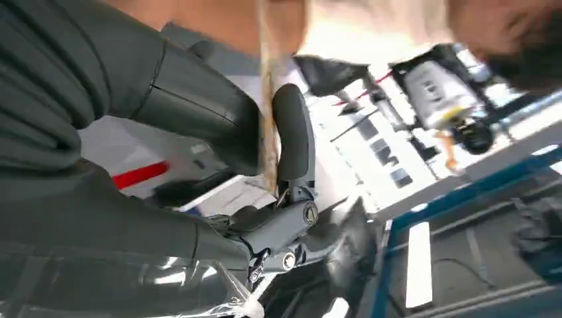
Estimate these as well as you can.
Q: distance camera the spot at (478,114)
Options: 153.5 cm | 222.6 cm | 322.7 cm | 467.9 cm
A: 153.5 cm
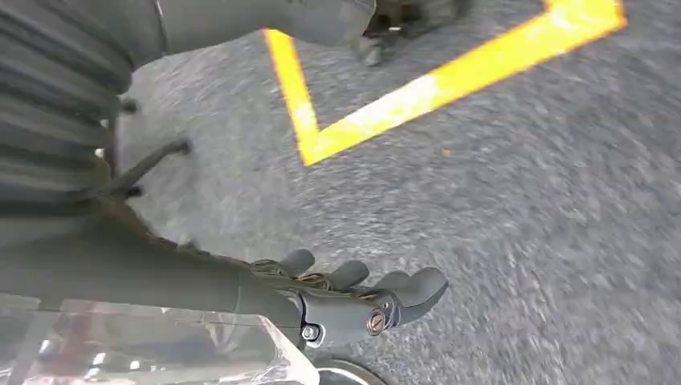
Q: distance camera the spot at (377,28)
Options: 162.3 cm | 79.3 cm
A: 79.3 cm
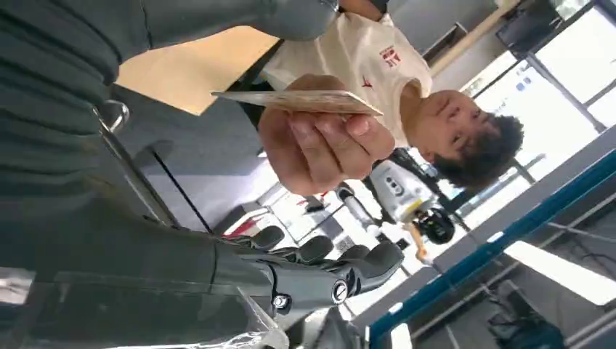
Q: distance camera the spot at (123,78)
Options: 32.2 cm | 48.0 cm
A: 48.0 cm
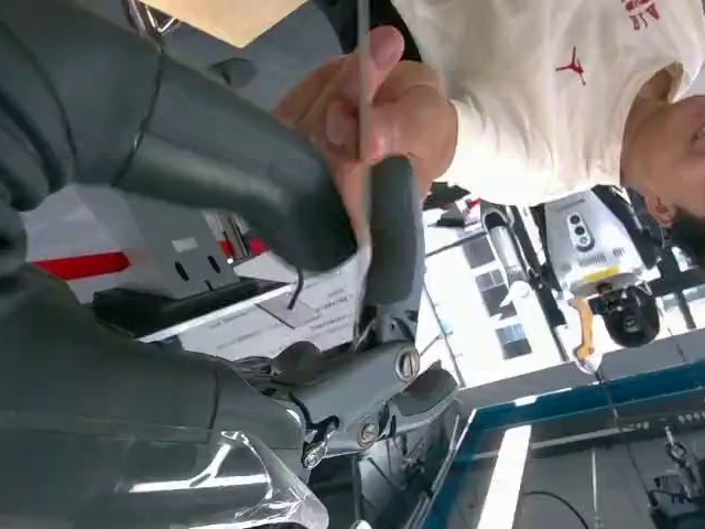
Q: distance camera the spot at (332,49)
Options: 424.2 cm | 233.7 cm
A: 233.7 cm
